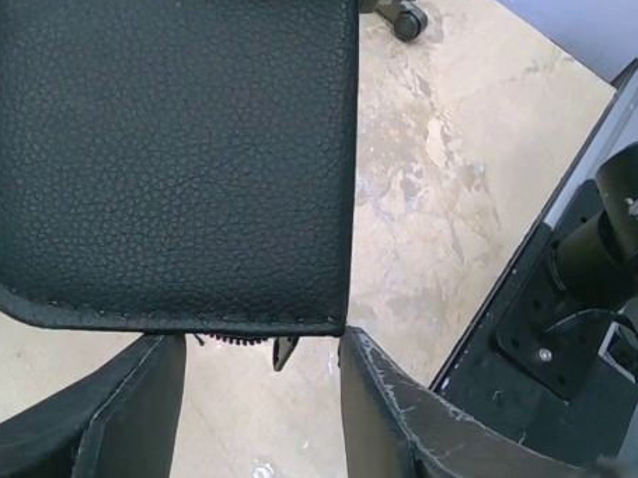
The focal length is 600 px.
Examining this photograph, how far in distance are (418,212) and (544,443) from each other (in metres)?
0.185

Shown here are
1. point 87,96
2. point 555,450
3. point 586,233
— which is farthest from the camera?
point 586,233

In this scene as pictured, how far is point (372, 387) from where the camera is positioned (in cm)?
10.1

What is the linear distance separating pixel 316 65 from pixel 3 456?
0.100 meters

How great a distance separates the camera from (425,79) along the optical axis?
1.780ft

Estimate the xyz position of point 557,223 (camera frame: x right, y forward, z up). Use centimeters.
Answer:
(19.6, 50.5, 1.3)

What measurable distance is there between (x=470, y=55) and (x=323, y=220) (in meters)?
0.492

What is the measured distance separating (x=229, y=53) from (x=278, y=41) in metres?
0.011

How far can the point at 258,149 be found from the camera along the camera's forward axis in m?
0.133

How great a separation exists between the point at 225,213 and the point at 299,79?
0.034 m

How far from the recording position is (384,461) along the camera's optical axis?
0.079 meters

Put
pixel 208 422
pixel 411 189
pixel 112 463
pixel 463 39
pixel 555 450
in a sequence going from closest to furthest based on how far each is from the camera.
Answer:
pixel 112 463 < pixel 208 422 < pixel 555 450 < pixel 411 189 < pixel 463 39

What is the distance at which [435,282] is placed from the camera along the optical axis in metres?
0.447

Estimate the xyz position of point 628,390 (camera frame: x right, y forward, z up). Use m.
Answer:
(0.224, 0.444, -0.110)

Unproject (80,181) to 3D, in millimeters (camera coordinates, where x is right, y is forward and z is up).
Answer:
(-52, 129, 13)

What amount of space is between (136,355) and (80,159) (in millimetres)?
46

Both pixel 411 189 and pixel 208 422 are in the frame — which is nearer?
pixel 208 422

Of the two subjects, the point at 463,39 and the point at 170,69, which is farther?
the point at 463,39

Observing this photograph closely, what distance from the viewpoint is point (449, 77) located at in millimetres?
553

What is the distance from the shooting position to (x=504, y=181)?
51.3cm

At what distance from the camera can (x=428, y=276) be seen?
1.467ft

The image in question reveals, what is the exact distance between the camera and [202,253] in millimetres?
131
